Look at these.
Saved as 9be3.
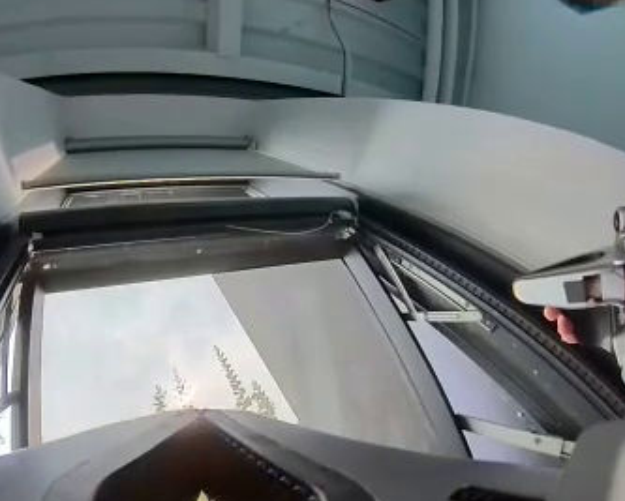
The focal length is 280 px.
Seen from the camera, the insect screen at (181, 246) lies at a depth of 44.7cm.
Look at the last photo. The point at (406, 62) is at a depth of 193.2cm.
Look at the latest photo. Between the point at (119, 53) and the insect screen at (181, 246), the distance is 99.5cm.
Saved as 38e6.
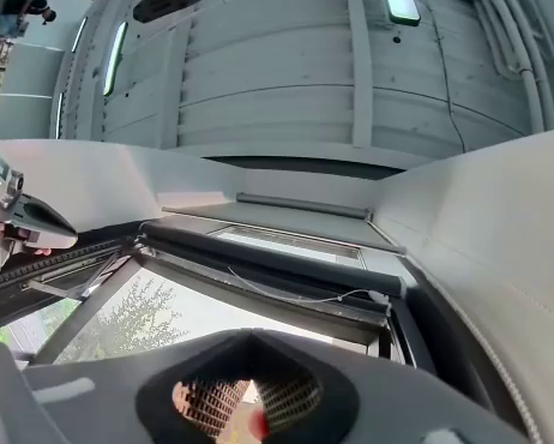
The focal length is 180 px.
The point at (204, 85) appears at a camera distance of 149.9cm.
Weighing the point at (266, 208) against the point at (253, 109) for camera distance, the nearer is the point at (266, 208).
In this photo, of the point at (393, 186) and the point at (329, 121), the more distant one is the point at (329, 121).
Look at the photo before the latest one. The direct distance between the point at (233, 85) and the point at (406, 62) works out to 140.6cm.
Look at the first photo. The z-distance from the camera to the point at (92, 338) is 33.0cm.
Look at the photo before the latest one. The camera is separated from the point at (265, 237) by 53.9cm.
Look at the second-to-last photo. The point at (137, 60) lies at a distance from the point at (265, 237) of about 98.9cm.
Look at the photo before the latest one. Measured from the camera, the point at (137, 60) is 87.3cm away.
